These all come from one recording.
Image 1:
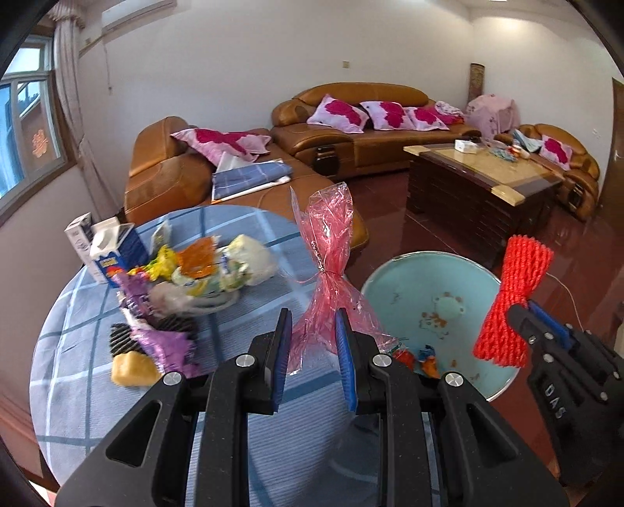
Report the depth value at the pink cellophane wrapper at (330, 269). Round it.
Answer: 13 centimeters
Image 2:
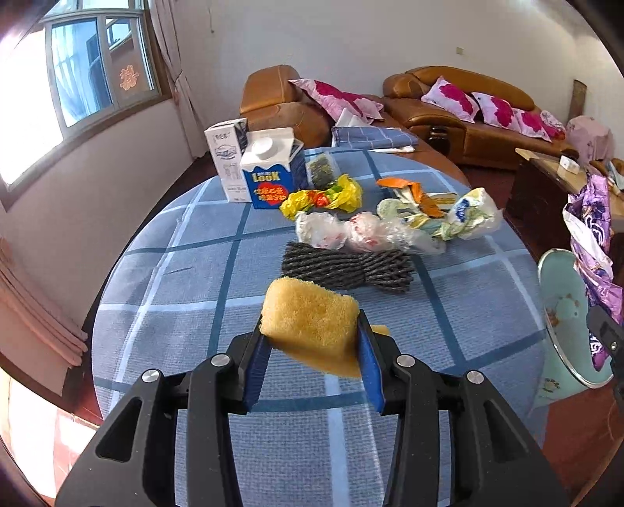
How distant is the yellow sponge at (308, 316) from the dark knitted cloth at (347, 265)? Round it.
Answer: 12 centimeters
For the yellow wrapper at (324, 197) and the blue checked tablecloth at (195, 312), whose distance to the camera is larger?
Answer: The yellow wrapper
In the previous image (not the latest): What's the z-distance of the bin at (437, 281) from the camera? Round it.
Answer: 33 centimeters
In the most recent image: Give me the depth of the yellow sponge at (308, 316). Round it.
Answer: 10 centimeters
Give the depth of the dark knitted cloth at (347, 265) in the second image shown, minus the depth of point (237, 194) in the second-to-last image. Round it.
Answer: -80 centimeters
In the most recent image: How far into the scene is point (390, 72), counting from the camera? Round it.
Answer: 182 centimeters
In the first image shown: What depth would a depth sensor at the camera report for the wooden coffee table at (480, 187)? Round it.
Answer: 92 centimeters
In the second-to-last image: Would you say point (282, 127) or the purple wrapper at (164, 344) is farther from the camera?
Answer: Point (282, 127)
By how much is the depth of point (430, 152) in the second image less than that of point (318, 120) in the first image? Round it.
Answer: 93 centimeters
